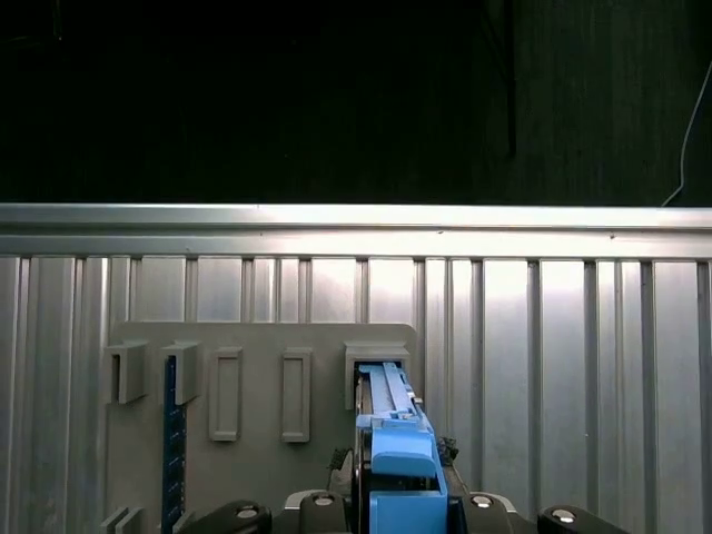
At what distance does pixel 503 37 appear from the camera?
3.391 ft

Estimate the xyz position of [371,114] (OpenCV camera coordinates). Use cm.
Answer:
(3.6, -38.4, 106.8)

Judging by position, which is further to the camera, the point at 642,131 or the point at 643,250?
the point at 642,131

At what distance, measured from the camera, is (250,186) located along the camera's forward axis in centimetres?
106.6

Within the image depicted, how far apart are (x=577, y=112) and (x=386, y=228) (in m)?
0.990

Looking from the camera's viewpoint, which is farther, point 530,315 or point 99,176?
point 99,176

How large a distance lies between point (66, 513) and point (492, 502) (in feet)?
1.049

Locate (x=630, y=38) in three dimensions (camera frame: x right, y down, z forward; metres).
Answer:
(0.679, -0.578, 1.077)

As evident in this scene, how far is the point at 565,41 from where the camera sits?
1073 millimetres

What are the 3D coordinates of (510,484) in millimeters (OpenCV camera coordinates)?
(106, 146, 300)

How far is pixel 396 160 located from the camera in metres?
1.062

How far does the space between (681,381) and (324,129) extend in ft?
3.033

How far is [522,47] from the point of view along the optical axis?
107.1 centimetres

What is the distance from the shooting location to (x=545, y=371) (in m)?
0.302

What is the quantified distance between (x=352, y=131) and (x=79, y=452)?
914 mm

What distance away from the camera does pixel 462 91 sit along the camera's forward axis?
106.7 centimetres

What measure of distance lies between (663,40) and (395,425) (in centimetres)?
135.5

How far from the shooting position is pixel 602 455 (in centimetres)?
30.1

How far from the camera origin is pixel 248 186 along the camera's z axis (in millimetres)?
1066

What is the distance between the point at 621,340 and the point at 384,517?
260 mm

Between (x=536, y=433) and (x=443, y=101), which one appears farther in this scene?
(x=443, y=101)
